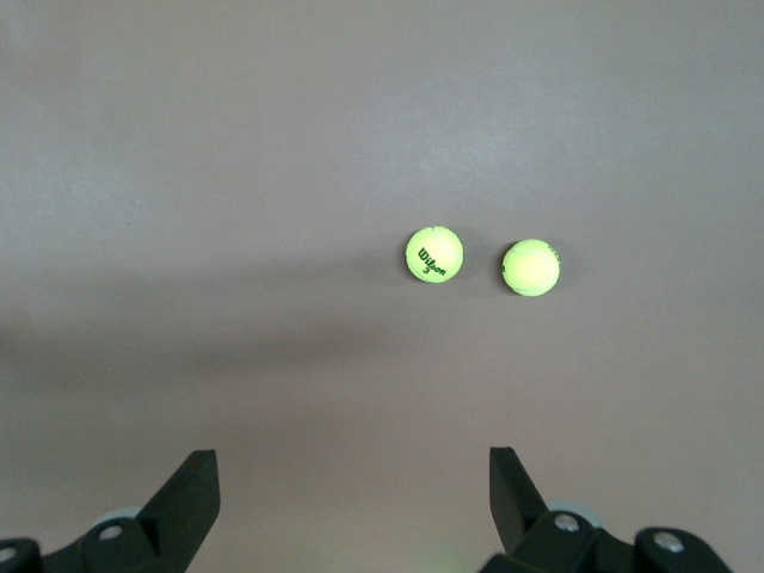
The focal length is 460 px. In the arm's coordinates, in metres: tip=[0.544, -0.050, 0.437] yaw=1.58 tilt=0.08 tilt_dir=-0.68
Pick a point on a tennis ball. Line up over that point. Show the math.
Tennis ball: at (433, 250)
Spot straight below the gripper: (389, 275)
Offset right in the picture ≈ 0.052 m
Offset up in the picture ≈ 0.038 m
Picture right, in the arm's axes = (cos(yaw), sin(yaw)) = (cos(1.58), sin(1.58)) = (-0.009, 1.000)
Picture up, in the arm's axes = (-sin(yaw), cos(yaw)) = (-1.000, -0.009)
Move = offset right × picture right + offset up × picture up = 0.052 × (-0.009, 1.000) + 0.038 × (-1.000, -0.009) = (-0.038, 0.052) m
Goal = tip + move = (0.544, -0.050) + (-0.038, 0.052) = (0.506, 0.002) m
Length of the move = √((-0.038)² + 0.052²) = 0.064 m
Already lined up (within 0.02 m)? 0.064 ≥ 0.02, so no
